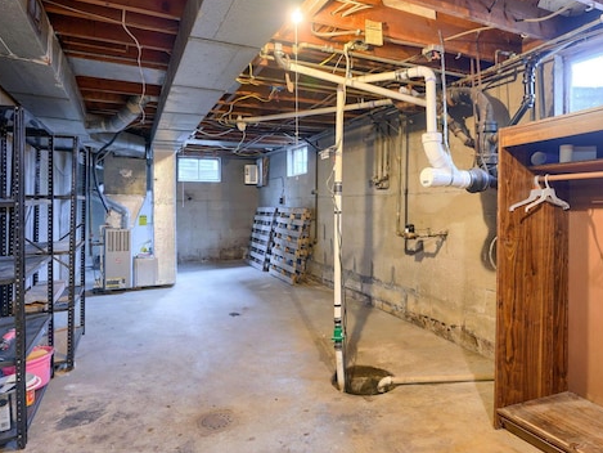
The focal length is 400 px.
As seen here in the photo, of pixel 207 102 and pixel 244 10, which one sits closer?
pixel 244 10

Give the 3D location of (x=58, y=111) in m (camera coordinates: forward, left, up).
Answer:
(3.46, 2.01, 0.96)

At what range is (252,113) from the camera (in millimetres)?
5087

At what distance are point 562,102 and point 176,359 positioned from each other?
11.3 ft

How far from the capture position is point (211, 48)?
221cm

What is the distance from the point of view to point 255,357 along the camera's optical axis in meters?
3.35

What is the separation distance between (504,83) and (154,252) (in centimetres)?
504

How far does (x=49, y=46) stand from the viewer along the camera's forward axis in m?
2.32

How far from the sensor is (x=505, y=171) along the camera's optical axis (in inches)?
84.0

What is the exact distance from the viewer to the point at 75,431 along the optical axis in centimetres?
235

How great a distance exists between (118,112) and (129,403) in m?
2.98

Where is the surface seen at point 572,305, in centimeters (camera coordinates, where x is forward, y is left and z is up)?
(230, -164, -48)

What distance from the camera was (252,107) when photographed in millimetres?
4633

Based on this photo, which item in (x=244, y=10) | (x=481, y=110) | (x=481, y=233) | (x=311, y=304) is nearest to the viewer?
(x=244, y=10)

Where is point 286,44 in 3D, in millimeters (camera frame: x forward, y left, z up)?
(2722, 100, 1252)

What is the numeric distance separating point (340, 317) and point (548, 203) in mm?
1555

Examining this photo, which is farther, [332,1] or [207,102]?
[207,102]

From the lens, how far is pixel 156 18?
2.43m

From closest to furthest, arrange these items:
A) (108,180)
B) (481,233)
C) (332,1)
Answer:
(332,1), (481,233), (108,180)

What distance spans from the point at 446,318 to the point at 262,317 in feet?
6.43

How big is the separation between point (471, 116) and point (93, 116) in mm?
4072

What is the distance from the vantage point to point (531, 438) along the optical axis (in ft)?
6.61

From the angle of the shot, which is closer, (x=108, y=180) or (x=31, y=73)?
(x=31, y=73)
